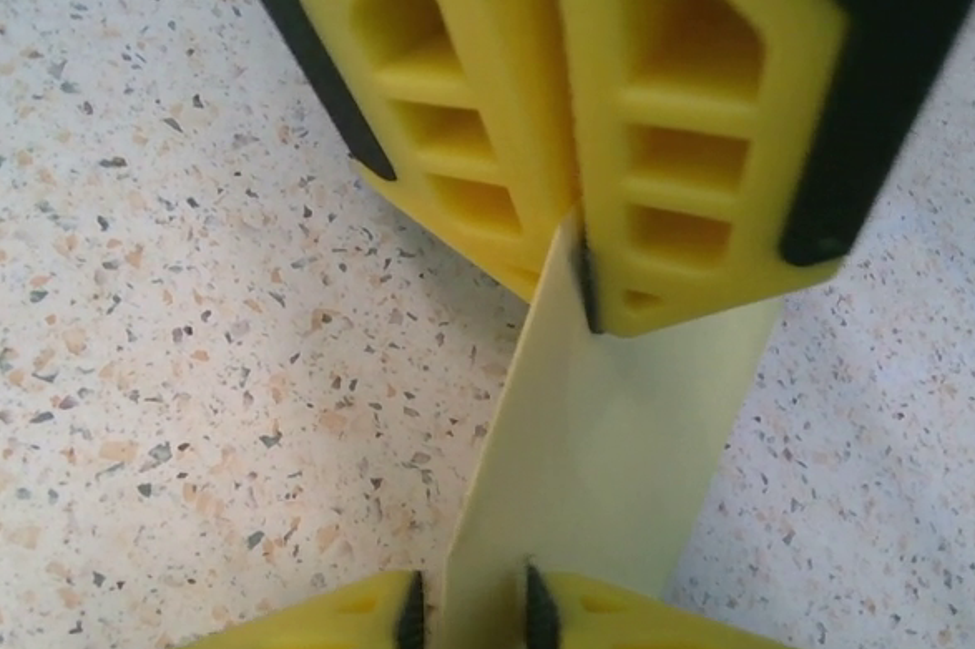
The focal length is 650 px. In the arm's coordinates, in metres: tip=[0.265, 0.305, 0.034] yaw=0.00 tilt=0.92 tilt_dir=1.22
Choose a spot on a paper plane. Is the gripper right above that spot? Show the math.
Paper plane: at (600, 437)
Where the gripper would land: (475, 603)
Offset right in the image ≈ 0.025 m
Offset up in the image ≈ 0.028 m
Image right, in the arm's axes = (cos(yaw), sin(yaw)) = (cos(0.00), sin(0.00)) = (1.000, 0.000)
Image up, in the arm's axes = (-sin(yaw), cos(yaw)) = (0.000, 1.000)
Move = offset right · image right + offset up · image up = 0.025 · (1.000, 0.000) + 0.028 · (0.000, 1.000) = (0.025, 0.028) m
New position = tip + move = (0.265, 0.305) + (0.025, 0.028) = (0.290, 0.333) m
Distance to move = √(0.025² + 0.028²) = 0.038 m
Lined up (within 0.02 m)? 0.038 ≥ 0.02, so no
